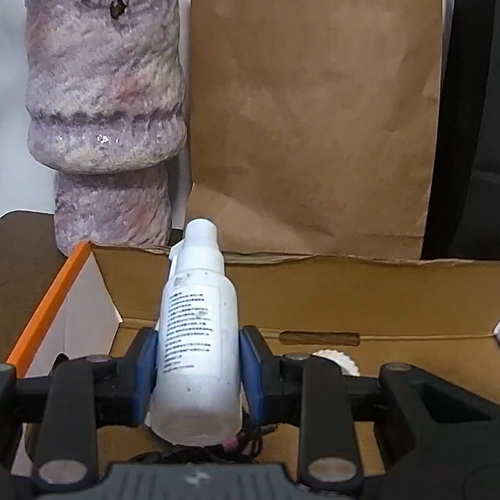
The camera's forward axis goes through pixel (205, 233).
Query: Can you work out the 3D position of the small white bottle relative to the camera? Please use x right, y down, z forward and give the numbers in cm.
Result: [0.0, 3.7, 13.3]
